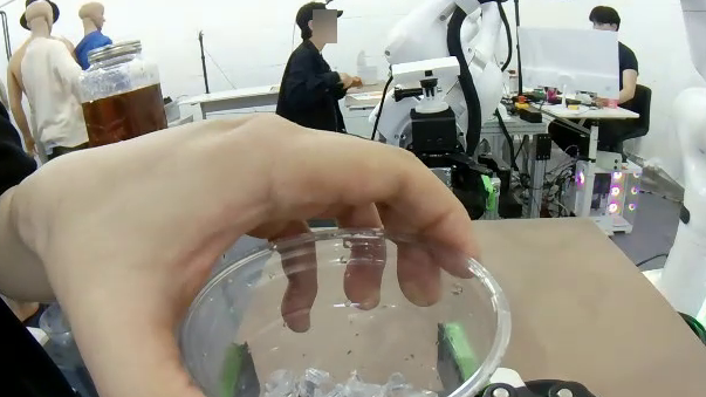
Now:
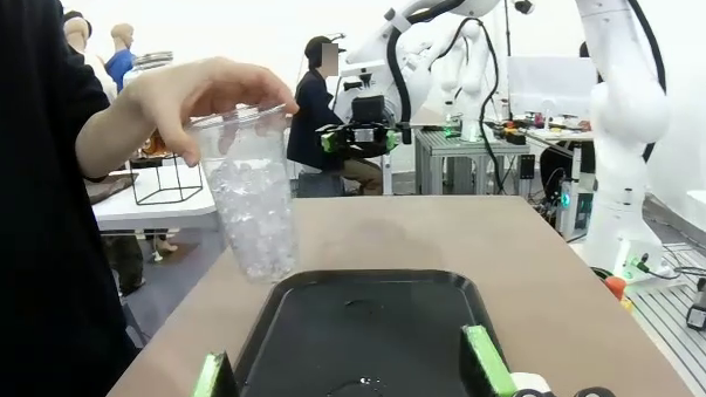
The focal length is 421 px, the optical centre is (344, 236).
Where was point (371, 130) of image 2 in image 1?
[448, 170]
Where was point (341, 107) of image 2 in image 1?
[388, 120]
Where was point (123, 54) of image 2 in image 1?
[93, 36]
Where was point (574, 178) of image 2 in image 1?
[591, 158]
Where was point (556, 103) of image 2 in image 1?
[574, 79]
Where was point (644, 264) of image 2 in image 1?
out of view
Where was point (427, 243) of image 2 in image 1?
[511, 313]
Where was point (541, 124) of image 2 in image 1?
[556, 100]
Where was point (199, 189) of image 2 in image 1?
hidden
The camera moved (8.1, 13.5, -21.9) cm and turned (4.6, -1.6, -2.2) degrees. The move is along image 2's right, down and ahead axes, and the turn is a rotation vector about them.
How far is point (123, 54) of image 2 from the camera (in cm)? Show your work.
Same point in image 1: (93, 36)
Lens distortion: too large to triangulate
Depth by eye ~ 229.4 cm
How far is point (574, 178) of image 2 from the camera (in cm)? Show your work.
Same point in image 1: (591, 158)
Lens distortion: too large to triangulate
Depth by eye ~ 240.5 cm
